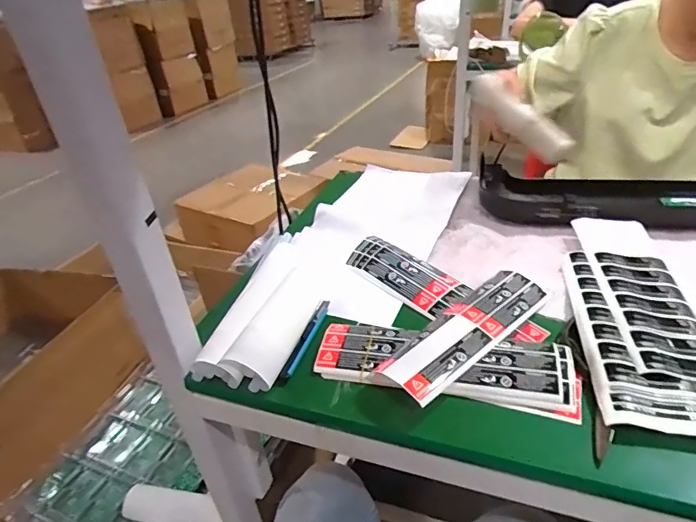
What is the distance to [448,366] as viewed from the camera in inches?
17.87

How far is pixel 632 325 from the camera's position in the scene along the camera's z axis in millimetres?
482

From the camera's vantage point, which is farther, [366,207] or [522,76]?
[522,76]

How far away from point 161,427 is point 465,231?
843 mm

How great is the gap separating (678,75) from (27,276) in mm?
1733

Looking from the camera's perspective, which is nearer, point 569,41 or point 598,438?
point 598,438

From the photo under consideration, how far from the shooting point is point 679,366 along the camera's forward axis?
1.435ft

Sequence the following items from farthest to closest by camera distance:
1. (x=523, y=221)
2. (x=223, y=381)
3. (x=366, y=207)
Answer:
(x=366, y=207)
(x=523, y=221)
(x=223, y=381)

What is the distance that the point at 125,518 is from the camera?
856mm

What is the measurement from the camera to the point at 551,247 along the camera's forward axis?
2.109 ft

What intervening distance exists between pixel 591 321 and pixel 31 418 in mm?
1103

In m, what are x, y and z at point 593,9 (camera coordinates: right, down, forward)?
(0.471, -0.482, 0.885)

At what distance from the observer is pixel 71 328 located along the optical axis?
1.094 m

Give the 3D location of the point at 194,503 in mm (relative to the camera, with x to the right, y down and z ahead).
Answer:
(-289, 456, 868)

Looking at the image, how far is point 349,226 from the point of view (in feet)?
2.534

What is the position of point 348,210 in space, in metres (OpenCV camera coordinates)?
(0.001, -0.090, 0.822)

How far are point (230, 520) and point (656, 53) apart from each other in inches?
44.48

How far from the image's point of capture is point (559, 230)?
685 mm

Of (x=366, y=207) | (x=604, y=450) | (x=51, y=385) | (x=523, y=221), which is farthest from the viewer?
(x=51, y=385)

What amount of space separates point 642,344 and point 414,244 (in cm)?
37.9

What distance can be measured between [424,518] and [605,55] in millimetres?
1073

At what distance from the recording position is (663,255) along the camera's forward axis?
0.595 meters

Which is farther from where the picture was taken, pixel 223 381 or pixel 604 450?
pixel 223 381
